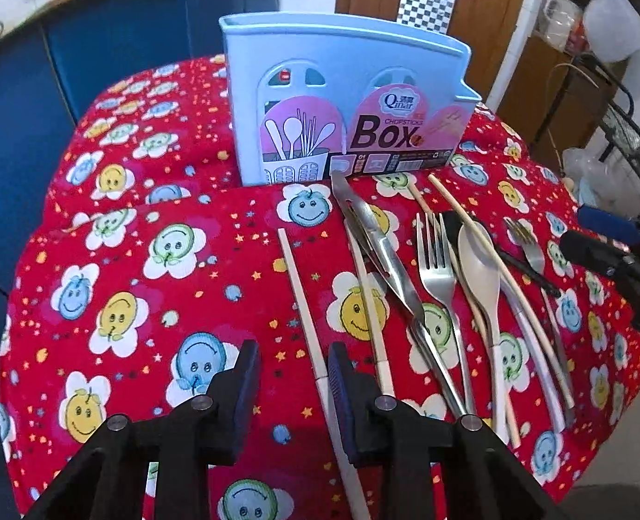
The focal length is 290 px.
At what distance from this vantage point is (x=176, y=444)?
0.187 ft

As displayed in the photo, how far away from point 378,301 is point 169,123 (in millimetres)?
243

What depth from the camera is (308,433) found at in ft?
0.361

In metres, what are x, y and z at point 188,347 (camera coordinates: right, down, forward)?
(-0.062, 0.042, 0.122)

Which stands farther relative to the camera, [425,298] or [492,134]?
[492,134]

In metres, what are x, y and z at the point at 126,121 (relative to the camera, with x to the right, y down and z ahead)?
(-0.197, -0.149, 0.224)

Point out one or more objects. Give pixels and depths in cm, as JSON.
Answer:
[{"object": "pale chopstick", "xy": [310, 324], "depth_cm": 13.7}]

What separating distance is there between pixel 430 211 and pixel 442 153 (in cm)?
7.0

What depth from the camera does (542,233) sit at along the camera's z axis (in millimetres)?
198

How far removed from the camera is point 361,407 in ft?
0.247

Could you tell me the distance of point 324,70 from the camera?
130 mm

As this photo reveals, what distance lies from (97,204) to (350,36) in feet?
0.694

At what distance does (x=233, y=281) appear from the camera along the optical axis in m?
0.145

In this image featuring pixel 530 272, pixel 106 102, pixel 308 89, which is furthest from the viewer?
pixel 106 102

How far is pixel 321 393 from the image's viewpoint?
4.66 inches

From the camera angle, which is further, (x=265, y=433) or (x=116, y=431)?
(x=265, y=433)

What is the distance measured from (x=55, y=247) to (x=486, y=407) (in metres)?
0.291

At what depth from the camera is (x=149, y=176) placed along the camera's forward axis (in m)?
0.195
